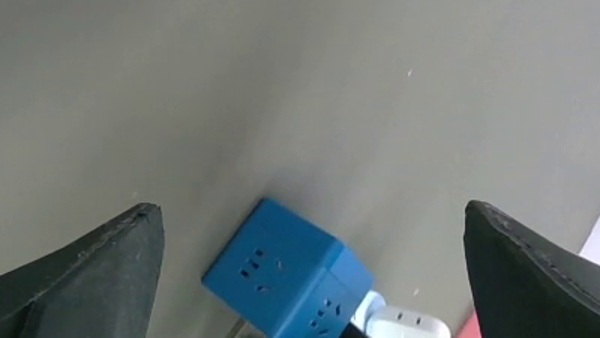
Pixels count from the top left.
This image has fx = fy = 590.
> What's the camera's distance to the blue plug block in centimetres?
29 cm.
> Is the blue plug block more than 10 cm in width? Yes or no?
No.
